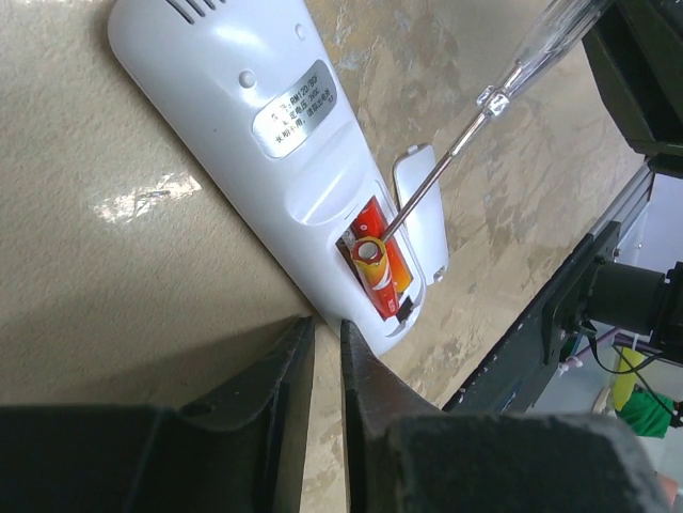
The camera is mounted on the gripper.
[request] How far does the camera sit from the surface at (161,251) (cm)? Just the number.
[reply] 11
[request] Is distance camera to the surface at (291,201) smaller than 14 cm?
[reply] yep
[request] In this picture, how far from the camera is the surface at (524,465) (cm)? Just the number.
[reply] 3
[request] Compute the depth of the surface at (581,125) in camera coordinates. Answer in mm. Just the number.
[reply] 323
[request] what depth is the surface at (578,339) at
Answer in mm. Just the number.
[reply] 440
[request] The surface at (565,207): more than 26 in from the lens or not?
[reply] nope
